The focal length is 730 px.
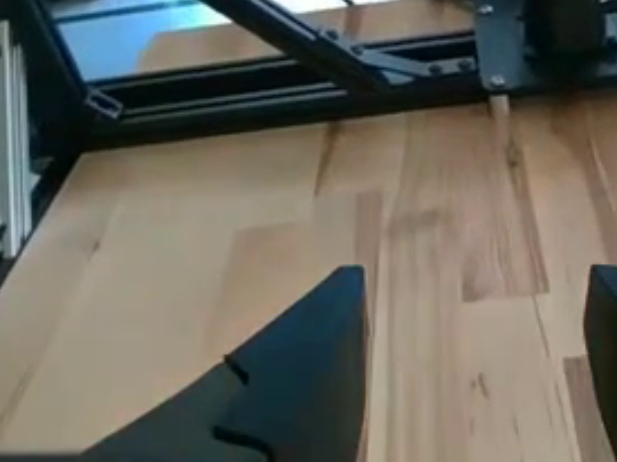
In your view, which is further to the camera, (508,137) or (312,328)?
(508,137)

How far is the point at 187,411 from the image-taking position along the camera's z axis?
6.7cm

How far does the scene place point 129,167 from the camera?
0.53 metres

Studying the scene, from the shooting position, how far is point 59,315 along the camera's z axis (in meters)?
0.43

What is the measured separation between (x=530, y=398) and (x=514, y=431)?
18mm

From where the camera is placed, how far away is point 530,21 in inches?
17.98

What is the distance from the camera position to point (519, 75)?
1.500ft

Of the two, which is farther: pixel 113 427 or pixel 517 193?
pixel 517 193

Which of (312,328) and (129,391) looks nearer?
(312,328)

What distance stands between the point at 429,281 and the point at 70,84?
301 mm

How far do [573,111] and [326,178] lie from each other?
16.7 cm

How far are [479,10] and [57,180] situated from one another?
1.073ft

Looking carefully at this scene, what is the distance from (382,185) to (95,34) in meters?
2.73

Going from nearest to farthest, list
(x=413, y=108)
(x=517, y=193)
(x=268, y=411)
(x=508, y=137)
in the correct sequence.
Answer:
1. (x=268, y=411)
2. (x=517, y=193)
3. (x=508, y=137)
4. (x=413, y=108)

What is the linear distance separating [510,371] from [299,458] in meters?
0.28

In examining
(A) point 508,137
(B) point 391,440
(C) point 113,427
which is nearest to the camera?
(B) point 391,440

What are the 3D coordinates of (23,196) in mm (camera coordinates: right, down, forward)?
(-180, -24, 497)

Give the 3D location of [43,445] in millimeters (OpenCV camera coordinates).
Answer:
(-119, 97, 364)

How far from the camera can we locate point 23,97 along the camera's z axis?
1.653ft

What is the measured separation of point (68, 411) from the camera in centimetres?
37.5

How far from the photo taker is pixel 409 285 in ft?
1.24

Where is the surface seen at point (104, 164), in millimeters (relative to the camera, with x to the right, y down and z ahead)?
(-142, -48, 538)

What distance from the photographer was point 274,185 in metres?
0.47
